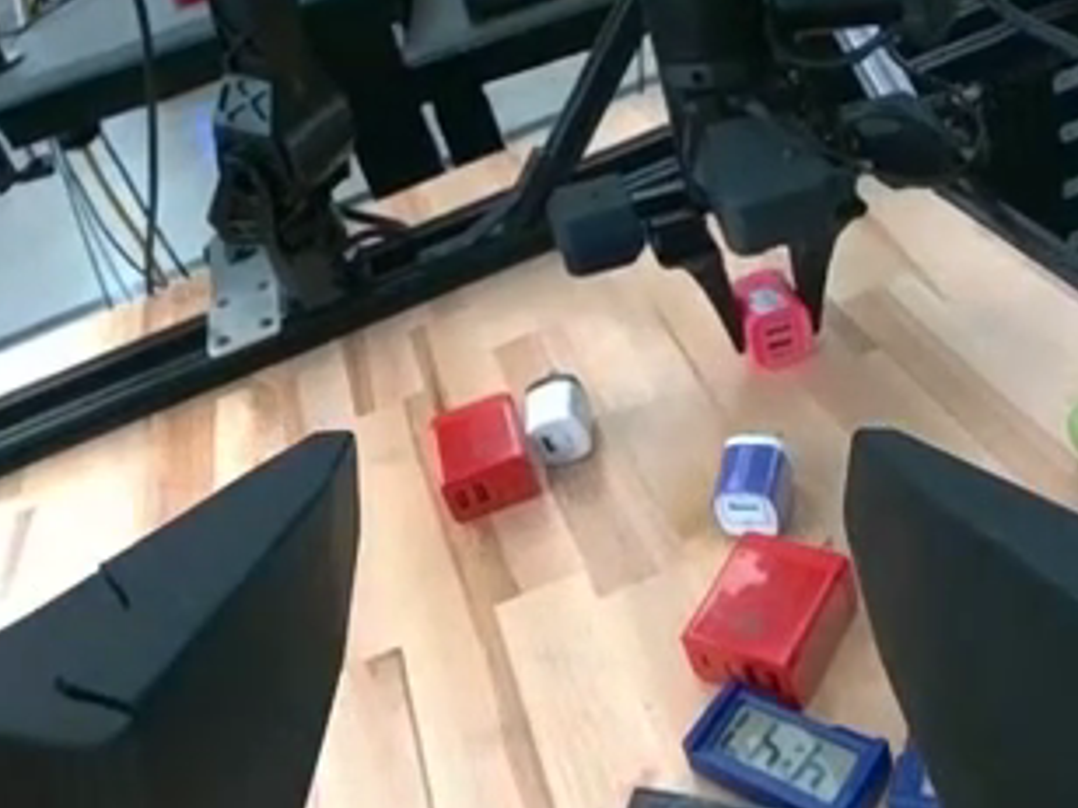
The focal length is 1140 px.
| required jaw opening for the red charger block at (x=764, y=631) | 0.049 meters |
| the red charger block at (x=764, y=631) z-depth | 0.410 meters |
